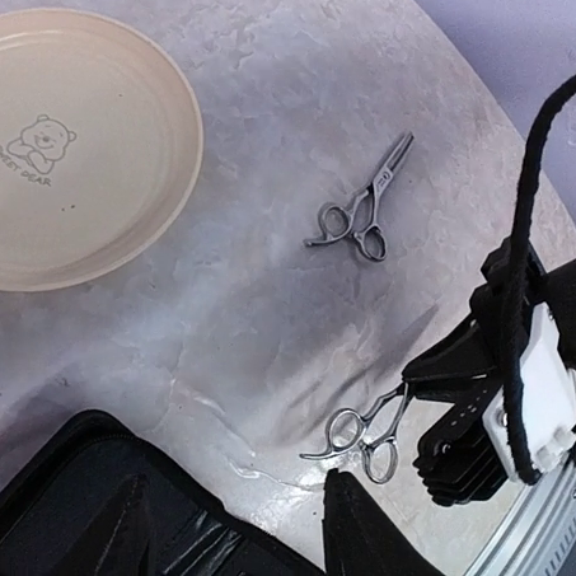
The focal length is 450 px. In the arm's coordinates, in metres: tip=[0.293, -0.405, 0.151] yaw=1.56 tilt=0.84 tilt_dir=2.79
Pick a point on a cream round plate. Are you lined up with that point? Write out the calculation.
Cream round plate: pixel (41, 140)
Going straight down, the gripper lands at: (154, 454)
Gap right in the picture ≈ -0.073 m
Gap up in the picture ≈ 0.176 m
Picture right, in the arm's axes = (cos(yaw), sin(yaw)) = (cos(1.56), sin(1.56)) = (0.011, 1.000)
Picture up, in the arm's axes = (-sin(yaw), cos(yaw)) = (-1.000, 0.011)
Move = gap right * picture right + gap up * picture up = -0.073 * (0.011, 1.000) + 0.176 * (-1.000, 0.011) = (-0.177, -0.071) m
New position = tip + move = (0.293, -0.405) + (-0.177, -0.071) = (0.116, -0.476) m
Distance to move = sqrt((-0.177)^2 + (-0.071)^2) = 0.191 m
Lined up (within 0.02 m)? 0.191 >= 0.02, so no
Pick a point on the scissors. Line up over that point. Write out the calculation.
Scissors: pixel (337, 220)
Going straight down, the gripper lands at: (154, 454)
Gap right in the picture ≈ 0.132 m
Gap up in the picture ≈ 0.150 m
Picture right, in the arm's axes = (cos(yaw), sin(yaw)) = (cos(1.56), sin(1.56)) = (0.011, 1.000)
Picture up, in the arm's axes = (-sin(yaw), cos(yaw)) = (-1.000, 0.011)
Move = gap right * picture right + gap up * picture up = 0.132 * (0.011, 1.000) + 0.150 * (-1.000, 0.011) = (-0.149, 0.134) m
New position = tip + move = (0.293, -0.405) + (-0.149, 0.134) = (0.144, -0.271) m
Distance to move = sqrt((-0.149)^2 + 0.134^2) = 0.200 m
Lined up already (within 0.02 m)? 0.200 >= 0.02, so no
